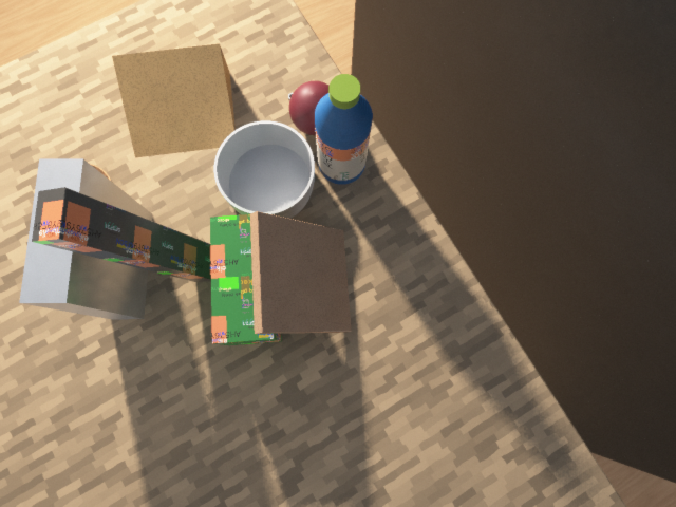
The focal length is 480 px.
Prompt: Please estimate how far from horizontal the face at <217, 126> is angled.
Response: Roughly 28°

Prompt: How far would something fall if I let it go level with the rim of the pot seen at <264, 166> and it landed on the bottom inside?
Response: Roughly 5.0 cm

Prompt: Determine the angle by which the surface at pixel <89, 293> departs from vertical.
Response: Roughly 0°

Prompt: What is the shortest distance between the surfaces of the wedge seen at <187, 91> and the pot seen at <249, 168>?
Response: Roughly 1.4 cm

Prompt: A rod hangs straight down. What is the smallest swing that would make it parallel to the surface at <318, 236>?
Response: Roughly 42°

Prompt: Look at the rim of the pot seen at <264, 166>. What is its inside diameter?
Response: Roughly 11.3 cm

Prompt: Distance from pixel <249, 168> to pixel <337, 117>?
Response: Roughly 18.3 cm

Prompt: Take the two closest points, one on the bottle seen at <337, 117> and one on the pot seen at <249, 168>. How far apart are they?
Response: Roughly 0.7 cm

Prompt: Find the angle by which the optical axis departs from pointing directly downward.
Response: Roughly 13°

